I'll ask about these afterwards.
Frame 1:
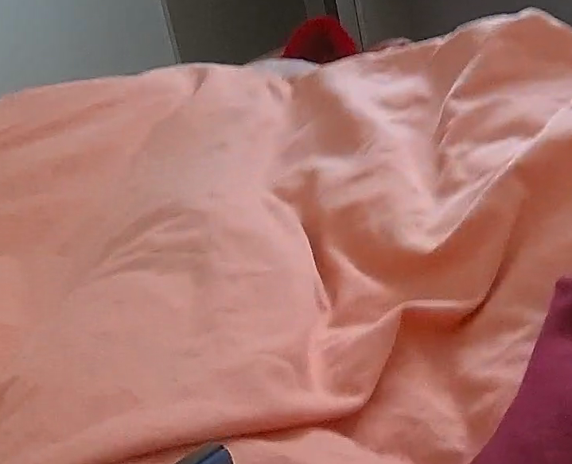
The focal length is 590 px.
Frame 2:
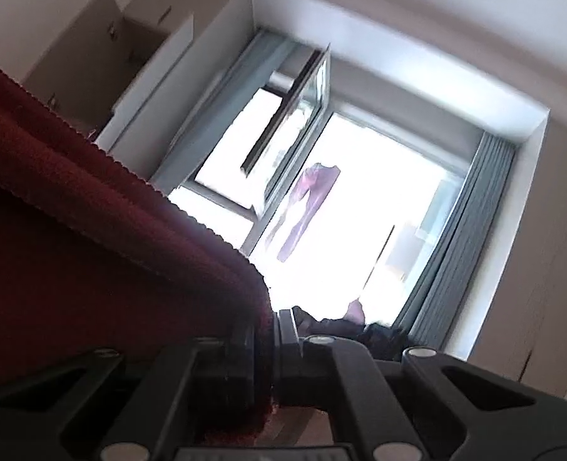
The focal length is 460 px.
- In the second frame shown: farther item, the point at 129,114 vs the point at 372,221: the point at 372,221
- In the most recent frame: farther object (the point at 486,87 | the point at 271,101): the point at 271,101
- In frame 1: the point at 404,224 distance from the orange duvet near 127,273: 149 mm
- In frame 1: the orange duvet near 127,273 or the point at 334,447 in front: the point at 334,447
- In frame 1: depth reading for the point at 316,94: 621 mm
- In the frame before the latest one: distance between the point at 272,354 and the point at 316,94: 458 mm
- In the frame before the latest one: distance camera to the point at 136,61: 1764 mm
